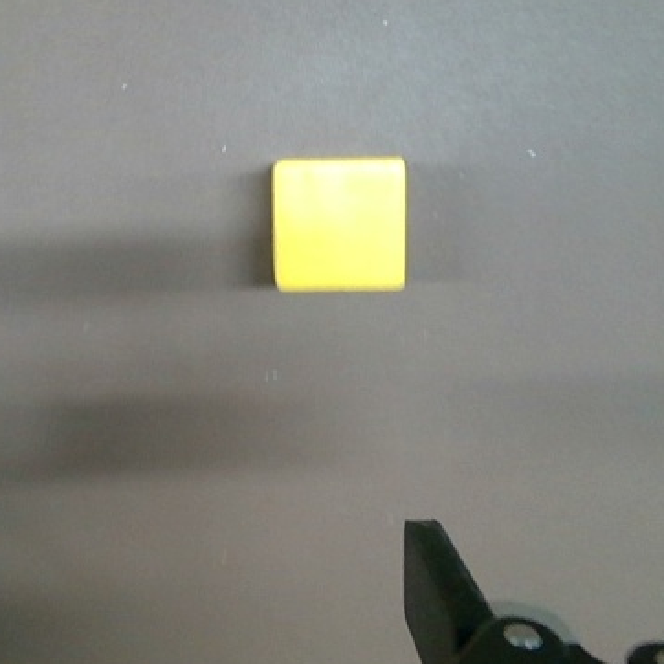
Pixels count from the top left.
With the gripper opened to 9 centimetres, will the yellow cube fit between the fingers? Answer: yes
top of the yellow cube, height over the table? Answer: about 4.9 centimetres
